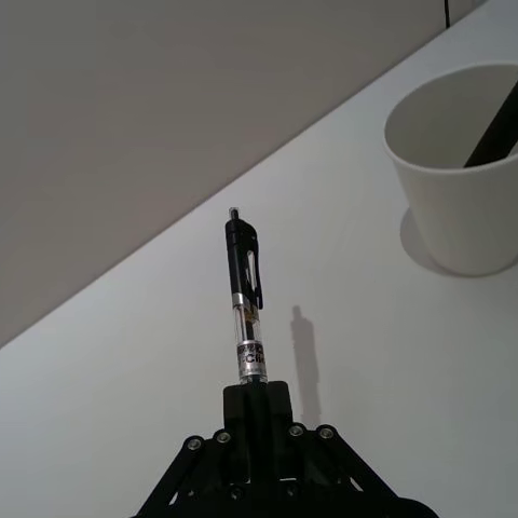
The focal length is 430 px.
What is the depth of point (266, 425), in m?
0.16
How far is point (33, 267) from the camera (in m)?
0.44
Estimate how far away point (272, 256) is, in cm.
38.0
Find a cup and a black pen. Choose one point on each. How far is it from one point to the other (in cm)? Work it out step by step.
Cup: pixel (473, 213), depth ~ 24.2 cm
Black pen: pixel (242, 237), depth ~ 20.4 cm
Offset in the image plane ~ 13.4 cm
Depth offset = 24.2 - 20.4 = 3.8 cm
Distance = sqrt(offset in the image plane**2 + depth offset**2) = sqrt(13.4**2 + 3.8**2) = 13.9 cm
